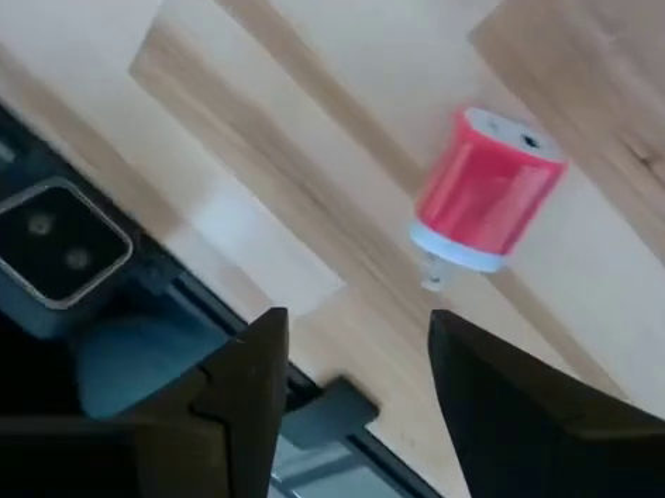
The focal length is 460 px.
Is the spot at pixel (523, 387) more in the foreground than the spot at pixel (485, 275)? Yes.
i need the depth for the spot at pixel (3, 99)
I need it in cm. Just the number. 18.0
Depth of the spot at pixel (430, 225) from the viewer in cm? Just the number. 12.3
